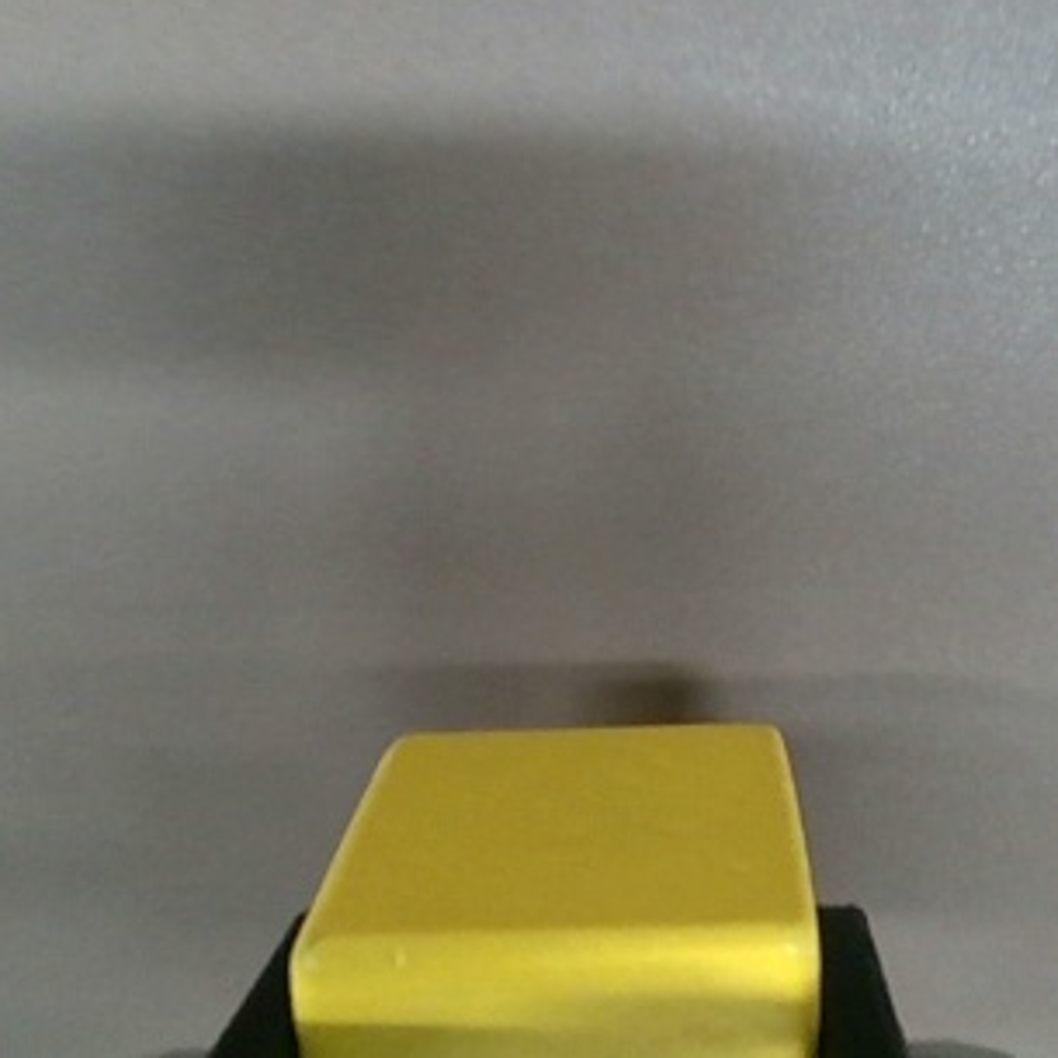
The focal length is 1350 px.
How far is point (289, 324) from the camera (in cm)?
18.5
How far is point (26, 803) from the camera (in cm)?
20.1
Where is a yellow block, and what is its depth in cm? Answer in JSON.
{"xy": [556, 966], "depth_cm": 12.4}
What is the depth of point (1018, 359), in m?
0.183
